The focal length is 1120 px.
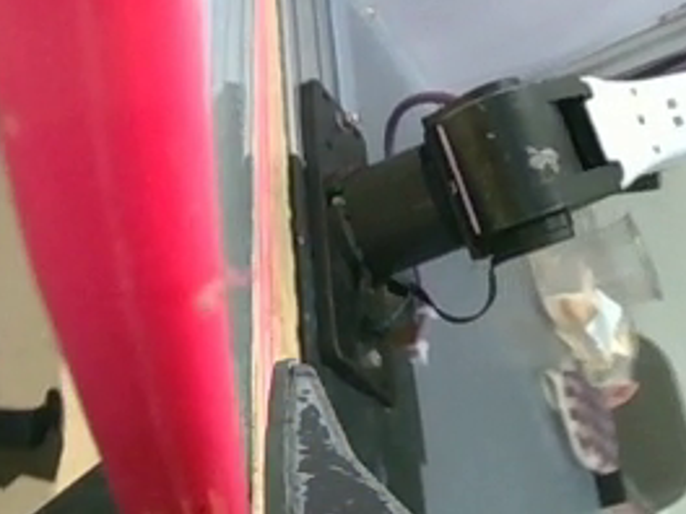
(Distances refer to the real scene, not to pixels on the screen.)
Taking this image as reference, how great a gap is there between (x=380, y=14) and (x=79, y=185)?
87.8 centimetres

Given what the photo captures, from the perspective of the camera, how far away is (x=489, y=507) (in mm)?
709

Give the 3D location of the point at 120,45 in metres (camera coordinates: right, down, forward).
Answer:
(-0.010, -0.009, 0.049)

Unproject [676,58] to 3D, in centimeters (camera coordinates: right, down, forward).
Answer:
(27.7, -16.6, 92.8)

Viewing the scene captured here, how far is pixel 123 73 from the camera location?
49mm

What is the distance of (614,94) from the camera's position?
1.964ft

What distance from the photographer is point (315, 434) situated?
4.48 inches

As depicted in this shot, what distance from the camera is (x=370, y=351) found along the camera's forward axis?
591 millimetres

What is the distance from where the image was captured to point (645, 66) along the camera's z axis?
3.088 ft

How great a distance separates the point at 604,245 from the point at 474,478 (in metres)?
0.428

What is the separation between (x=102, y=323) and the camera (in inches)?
2.18

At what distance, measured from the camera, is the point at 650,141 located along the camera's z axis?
0.607 m

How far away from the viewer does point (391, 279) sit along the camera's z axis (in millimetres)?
630

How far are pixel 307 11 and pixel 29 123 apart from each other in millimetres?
712

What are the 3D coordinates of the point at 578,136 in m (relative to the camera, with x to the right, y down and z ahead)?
(0.121, -0.063, 0.579)
